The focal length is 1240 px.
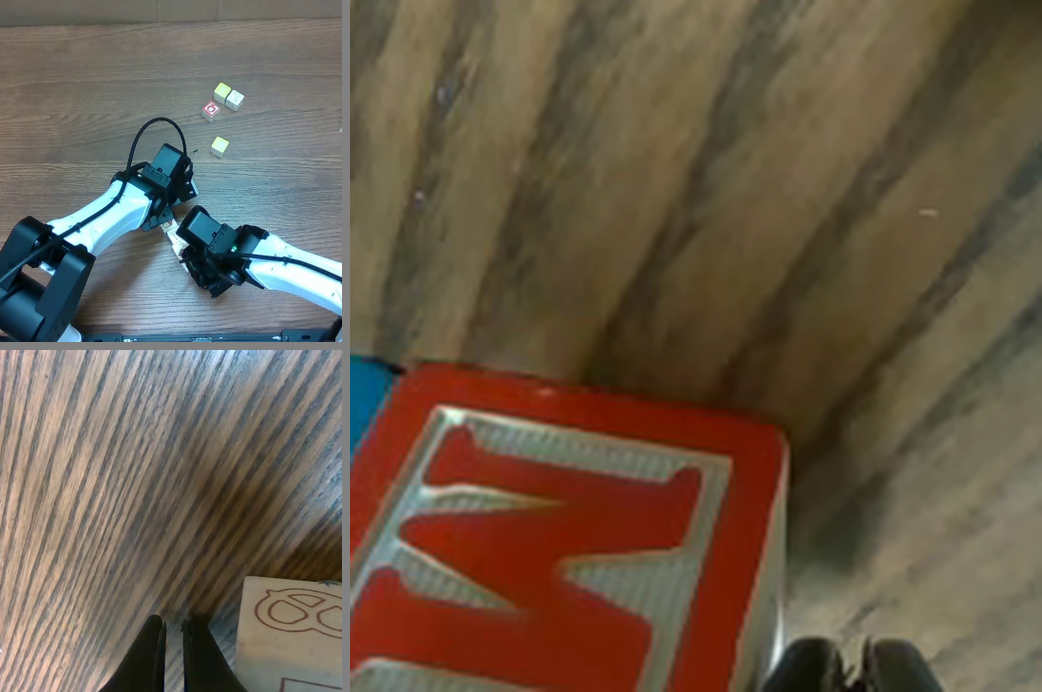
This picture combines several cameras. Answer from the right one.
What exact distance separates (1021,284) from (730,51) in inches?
0.93

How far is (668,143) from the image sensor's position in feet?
0.246

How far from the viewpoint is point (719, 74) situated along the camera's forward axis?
0.231ft

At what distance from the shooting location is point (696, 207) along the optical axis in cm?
7.8

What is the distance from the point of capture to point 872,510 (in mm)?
97

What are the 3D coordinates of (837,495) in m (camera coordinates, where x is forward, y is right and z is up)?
(0.097, 0.011, -0.011)

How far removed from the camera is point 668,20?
6.9cm

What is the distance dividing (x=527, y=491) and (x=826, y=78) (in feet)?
0.120

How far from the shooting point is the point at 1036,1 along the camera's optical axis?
0.062 metres

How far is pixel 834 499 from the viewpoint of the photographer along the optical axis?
0.319 feet

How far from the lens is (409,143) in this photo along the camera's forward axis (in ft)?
0.264

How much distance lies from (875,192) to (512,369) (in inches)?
1.33

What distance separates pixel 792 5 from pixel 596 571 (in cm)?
3.9

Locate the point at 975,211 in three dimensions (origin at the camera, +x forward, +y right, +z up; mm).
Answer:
(73, 17, 8)

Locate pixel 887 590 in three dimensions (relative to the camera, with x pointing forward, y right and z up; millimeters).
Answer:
(105, 16, -20)

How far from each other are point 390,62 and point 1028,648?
0.070m

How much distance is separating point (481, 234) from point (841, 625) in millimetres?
49

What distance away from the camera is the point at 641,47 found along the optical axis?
70mm
